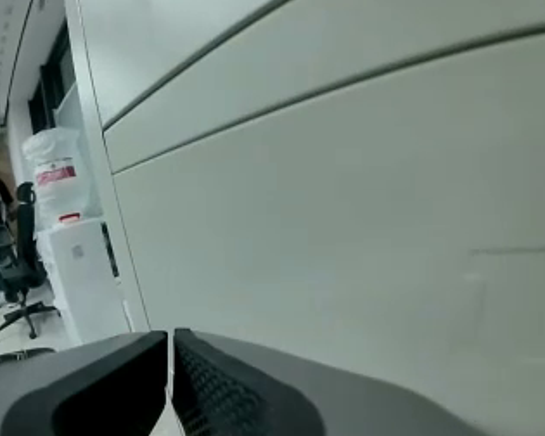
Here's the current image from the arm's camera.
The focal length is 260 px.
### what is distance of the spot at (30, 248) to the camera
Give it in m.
Depth: 1.440 m.

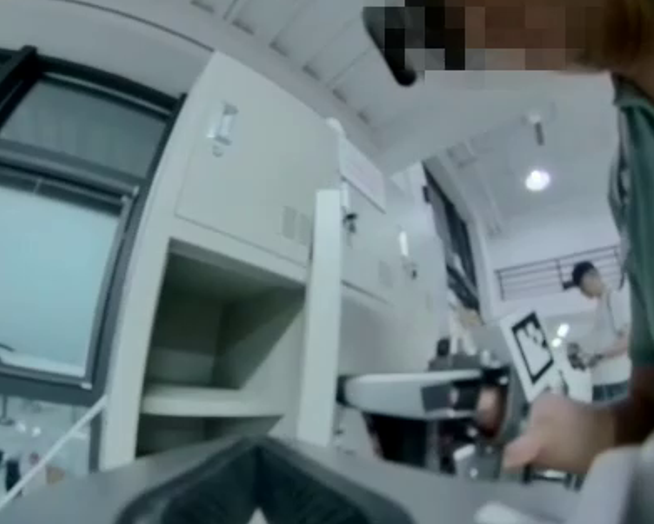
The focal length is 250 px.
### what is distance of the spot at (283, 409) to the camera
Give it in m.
Depth: 0.326 m.

